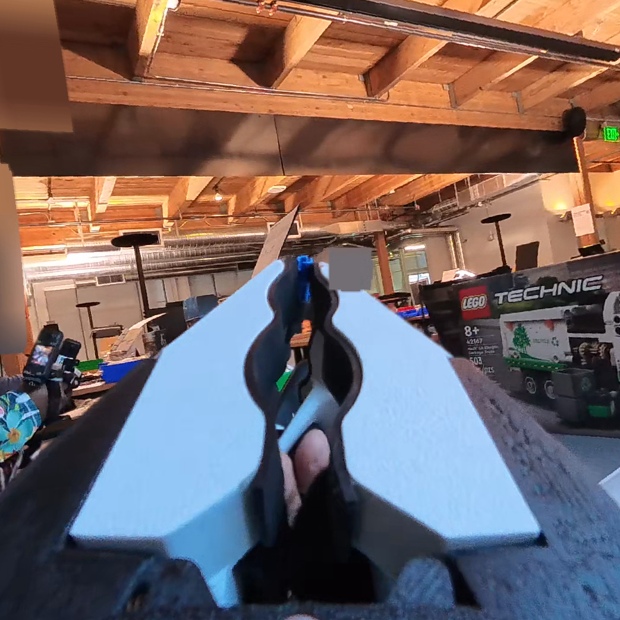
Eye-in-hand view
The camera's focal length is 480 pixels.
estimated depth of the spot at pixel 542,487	7.0 centimeters
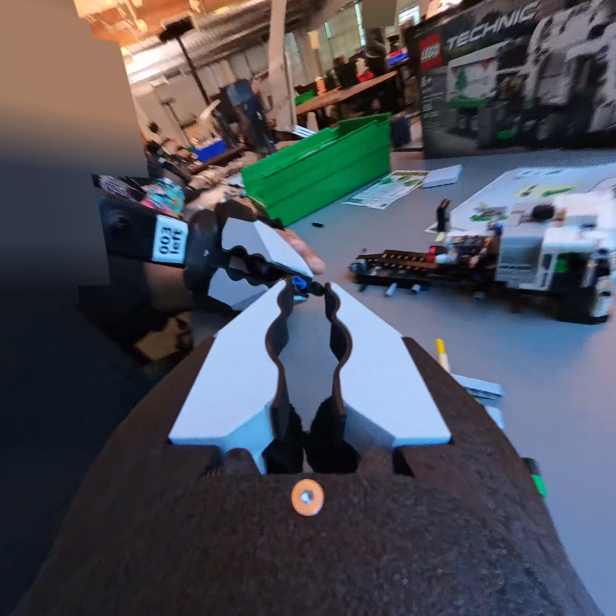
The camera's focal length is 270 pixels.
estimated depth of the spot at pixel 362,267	30.9 centimeters
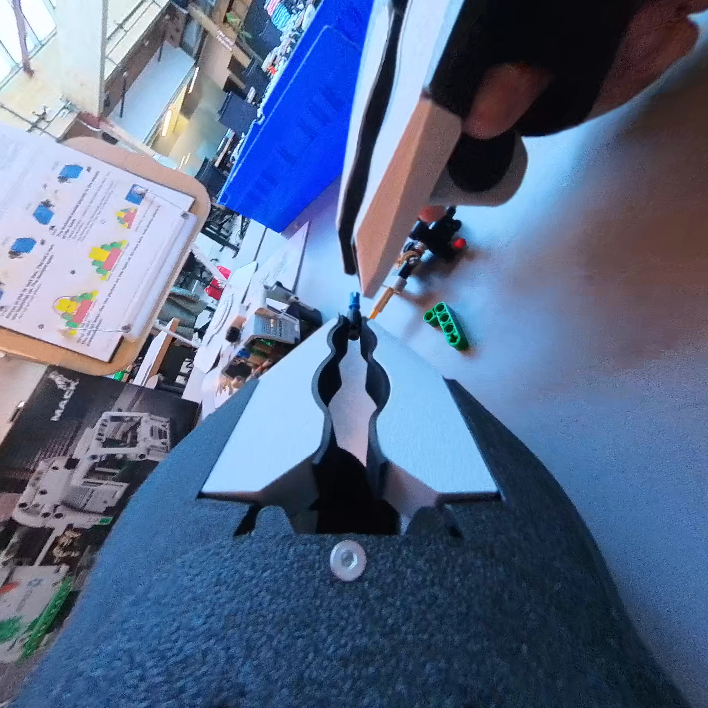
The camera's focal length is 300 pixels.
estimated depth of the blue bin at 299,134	35.2 centimeters
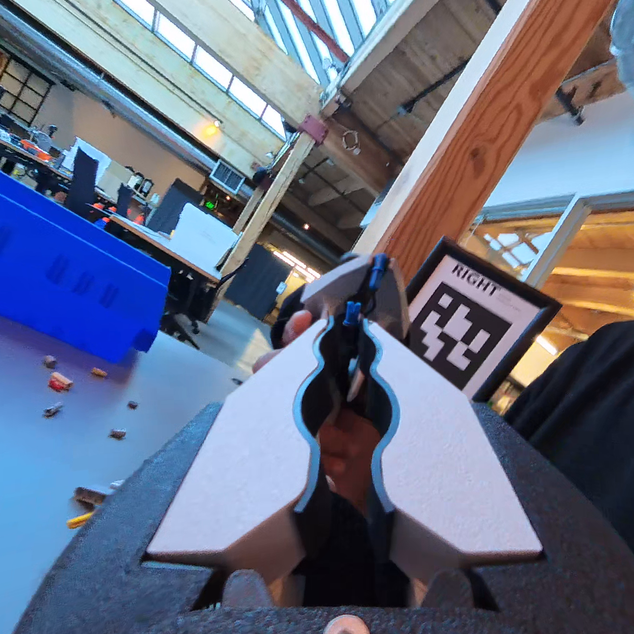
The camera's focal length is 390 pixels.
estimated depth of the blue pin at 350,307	14.8 centimeters
